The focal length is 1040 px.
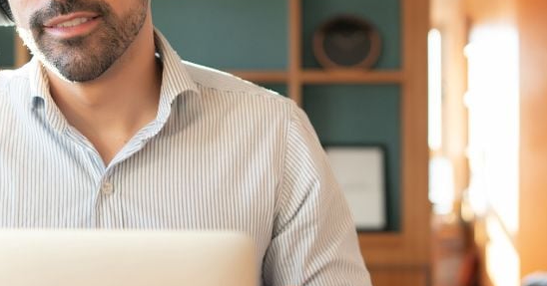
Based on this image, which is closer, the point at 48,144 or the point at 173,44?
the point at 48,144

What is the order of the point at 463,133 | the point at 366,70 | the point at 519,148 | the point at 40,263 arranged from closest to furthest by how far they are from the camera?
the point at 40,263, the point at 366,70, the point at 519,148, the point at 463,133

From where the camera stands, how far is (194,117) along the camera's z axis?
1.46 meters

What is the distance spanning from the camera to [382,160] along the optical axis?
5390mm

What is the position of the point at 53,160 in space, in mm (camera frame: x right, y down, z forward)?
(-301, 25, 1410)

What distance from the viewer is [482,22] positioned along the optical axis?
8.66 meters

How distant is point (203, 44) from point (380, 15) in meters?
0.94

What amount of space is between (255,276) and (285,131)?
0.84 meters

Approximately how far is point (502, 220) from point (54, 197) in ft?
21.5

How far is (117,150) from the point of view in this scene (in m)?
1.44

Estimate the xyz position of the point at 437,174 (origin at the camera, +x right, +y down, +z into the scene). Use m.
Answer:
(1.59, 0.31, 10.12)

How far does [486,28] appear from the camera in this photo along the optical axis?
845cm

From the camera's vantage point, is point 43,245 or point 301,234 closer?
point 43,245

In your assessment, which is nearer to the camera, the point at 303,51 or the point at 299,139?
the point at 299,139

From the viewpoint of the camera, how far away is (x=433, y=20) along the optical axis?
10.5 metres

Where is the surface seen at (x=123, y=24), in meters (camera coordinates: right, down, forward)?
(-0.20, -0.16, 1.38)

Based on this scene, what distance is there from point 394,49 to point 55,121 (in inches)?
164

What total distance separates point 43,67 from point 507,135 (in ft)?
20.7

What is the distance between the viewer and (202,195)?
4.66 feet

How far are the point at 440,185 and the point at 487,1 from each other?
7.49ft

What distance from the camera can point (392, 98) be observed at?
214 inches

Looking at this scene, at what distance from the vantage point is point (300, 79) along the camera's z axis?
5.14 metres

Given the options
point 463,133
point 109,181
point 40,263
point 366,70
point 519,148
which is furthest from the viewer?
point 463,133
